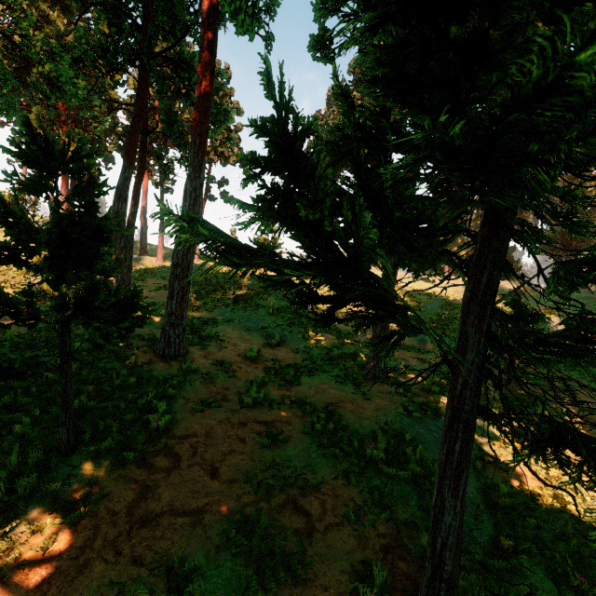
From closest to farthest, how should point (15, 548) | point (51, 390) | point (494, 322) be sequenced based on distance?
1. point (494, 322)
2. point (15, 548)
3. point (51, 390)

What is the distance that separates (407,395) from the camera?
9.99 meters

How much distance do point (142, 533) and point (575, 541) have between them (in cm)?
834

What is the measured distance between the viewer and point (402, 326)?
3271 mm

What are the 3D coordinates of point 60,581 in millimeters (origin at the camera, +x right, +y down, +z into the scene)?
(-3228, 3862, 4059)

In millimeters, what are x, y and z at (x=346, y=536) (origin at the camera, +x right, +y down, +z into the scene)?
(848, 4142, 5168)

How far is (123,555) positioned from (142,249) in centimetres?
4560

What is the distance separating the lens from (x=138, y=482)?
573 cm

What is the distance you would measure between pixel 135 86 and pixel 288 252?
40.4 metres

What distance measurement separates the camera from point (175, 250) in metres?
10.7

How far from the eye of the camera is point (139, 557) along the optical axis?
4.42 meters

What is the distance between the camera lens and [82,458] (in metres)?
5.84

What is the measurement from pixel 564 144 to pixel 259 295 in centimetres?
2215

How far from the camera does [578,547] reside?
5.93 m

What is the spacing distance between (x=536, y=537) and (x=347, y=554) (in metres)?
4.22

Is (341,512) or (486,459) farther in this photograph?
(486,459)

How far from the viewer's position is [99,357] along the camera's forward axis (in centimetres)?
908

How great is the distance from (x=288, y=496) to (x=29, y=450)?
4.87m

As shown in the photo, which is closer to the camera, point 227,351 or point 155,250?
point 227,351

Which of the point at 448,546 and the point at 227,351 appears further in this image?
the point at 227,351

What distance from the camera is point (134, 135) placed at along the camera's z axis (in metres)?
15.1

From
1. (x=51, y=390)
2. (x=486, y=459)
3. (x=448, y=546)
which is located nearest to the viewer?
(x=448, y=546)

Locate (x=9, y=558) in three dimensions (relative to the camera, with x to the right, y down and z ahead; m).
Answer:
(-4.08, 3.69, 4.22)
